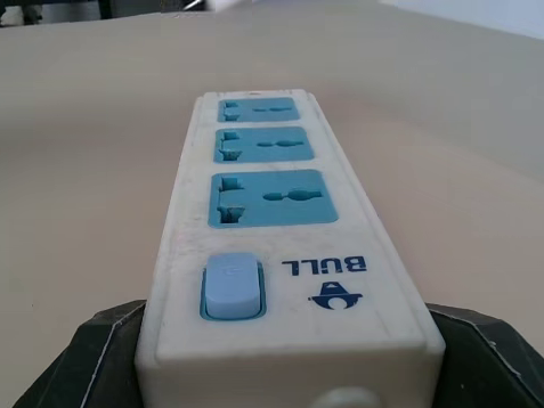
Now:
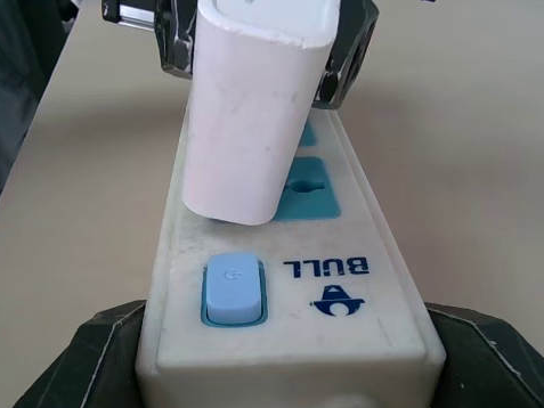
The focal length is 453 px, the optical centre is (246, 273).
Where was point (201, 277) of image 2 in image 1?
moved
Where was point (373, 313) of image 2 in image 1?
moved
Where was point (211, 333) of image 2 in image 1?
moved
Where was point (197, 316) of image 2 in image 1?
moved
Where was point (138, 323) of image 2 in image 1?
on the gripper
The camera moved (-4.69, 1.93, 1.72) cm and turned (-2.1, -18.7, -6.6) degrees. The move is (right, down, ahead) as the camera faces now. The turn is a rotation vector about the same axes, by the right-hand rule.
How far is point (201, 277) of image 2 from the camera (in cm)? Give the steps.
Match in image 1: it moved, so can't triangulate
Depth ≈ 9.6 cm
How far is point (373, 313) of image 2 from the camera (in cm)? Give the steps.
Match in image 1: it moved, so can't triangulate
Depth ≈ 8.5 cm
